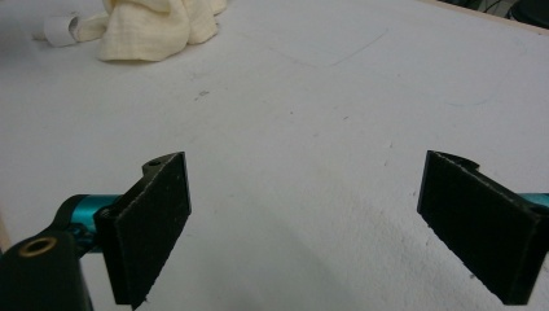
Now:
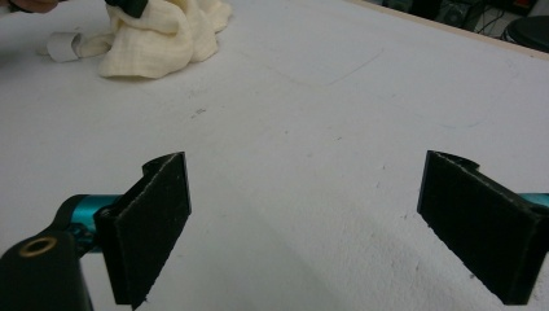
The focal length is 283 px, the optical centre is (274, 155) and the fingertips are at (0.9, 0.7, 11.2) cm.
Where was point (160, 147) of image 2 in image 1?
[164, 130]
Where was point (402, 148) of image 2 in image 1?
[408, 126]
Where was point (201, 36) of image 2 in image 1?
[198, 17]
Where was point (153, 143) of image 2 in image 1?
[157, 126]
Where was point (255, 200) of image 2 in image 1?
[262, 180]
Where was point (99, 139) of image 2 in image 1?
[101, 123]
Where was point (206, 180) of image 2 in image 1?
[212, 162]
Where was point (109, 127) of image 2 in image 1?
[111, 111]
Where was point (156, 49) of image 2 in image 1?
[152, 30]
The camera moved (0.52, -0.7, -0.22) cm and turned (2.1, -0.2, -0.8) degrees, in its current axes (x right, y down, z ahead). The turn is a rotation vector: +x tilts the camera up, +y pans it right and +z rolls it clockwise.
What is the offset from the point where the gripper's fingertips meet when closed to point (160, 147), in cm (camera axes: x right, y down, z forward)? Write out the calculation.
In image 1: (164, 130)
Lens distortion: small
Without the rotation = (164, 130) rotated by (-2.1, 0.2, 0.8) degrees = (166, 139)
Parallax in y = 139 - 147 = -8 px, too small to triangulate
Depth by eye ≈ 22.7 cm
Right of the camera = (x - centre x) * depth / focal length = (160 - 274) * 22.7 / 283 = -9.1 cm
Down from the camera = (y - centre y) * depth / focal length = (147 - 155) * 22.7 / 283 = -0.6 cm
From the fingertips = (right, down, depth) - fingertips = (-9.1, -0.6, 22.7) - (0.9, 0.7, 11.2) = (-10.0, -1.3, 11.5) cm
Between the fingers? no
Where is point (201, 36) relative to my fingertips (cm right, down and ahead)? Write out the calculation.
In image 1: (198, 17)
Lens distortion: small
Without the rotation = (198, 17) rotated by (-2.1, 0.2, 0.8) degrees = (202, 29)
Parallax in y = 29 - 36 = -7 px, too small to triangulate
Depth by eye ≈ 32.2 cm
Right of the camera = (x - centre x) * depth / focal length = (201 - 274) * 32.2 / 283 = -8.3 cm
Down from the camera = (y - centre y) * depth / focal length = (36 - 155) * 32.2 / 283 = -13.5 cm
From the fingertips = (right, down, depth) - fingertips = (-8.3, -13.5, 32.2) - (0.9, 0.7, 11.2) = (-9.2, -14.2, 21.0) cm
Between the fingers? no
